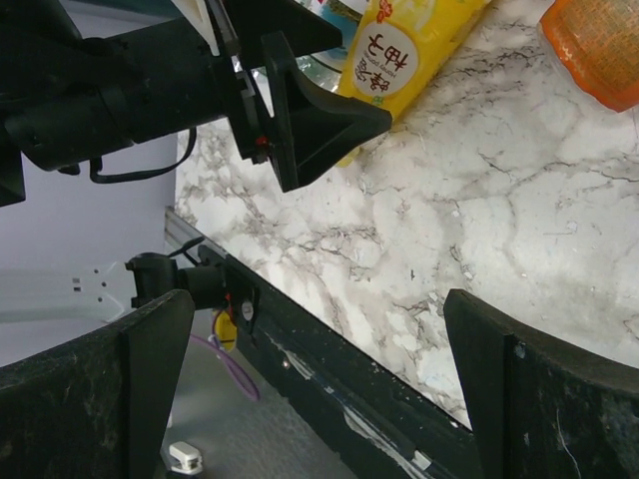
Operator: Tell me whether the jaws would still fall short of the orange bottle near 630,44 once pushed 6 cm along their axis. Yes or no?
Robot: yes
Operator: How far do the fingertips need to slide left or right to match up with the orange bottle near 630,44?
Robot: right 128 mm
